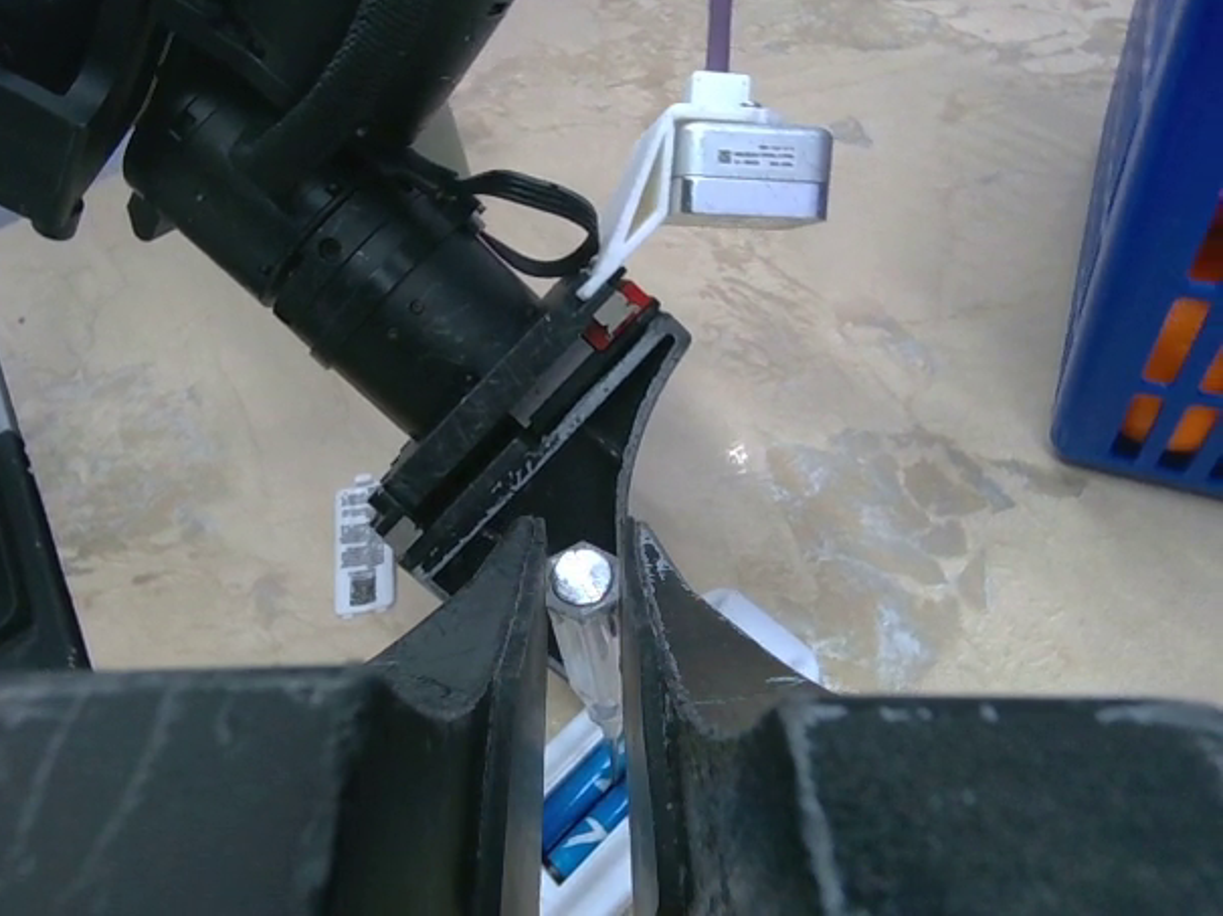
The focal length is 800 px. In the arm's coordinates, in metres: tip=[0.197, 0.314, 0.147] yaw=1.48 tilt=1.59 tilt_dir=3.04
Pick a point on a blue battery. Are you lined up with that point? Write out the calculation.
Blue battery: pixel (609, 809)
Where the gripper would land if lowered vertically: (665, 775)
Error right in the image ≈ -0.016 m
Error up in the image ≈ -0.015 m
Image right, in the arm's axes = (cos(yaw), sin(yaw)) = (cos(1.48), sin(1.48)) = (0.091, 0.996)
Image up, in the arm's axes = (-sin(yaw), cos(yaw)) = (-0.996, 0.091)
Move = error right * image right + error up * image up = -0.016 * (0.091, 0.996) + (-0.015) * (-0.996, 0.091) = (0.013, -0.017) m
New position = tip + move = (0.197, 0.314) + (0.013, -0.017) = (0.210, 0.297) m
Distance to move = sqrt(0.013^2 + (-0.017)^2) = 0.021 m
Lined up (within 0.02 m)? 0.021 >= 0.02, so no
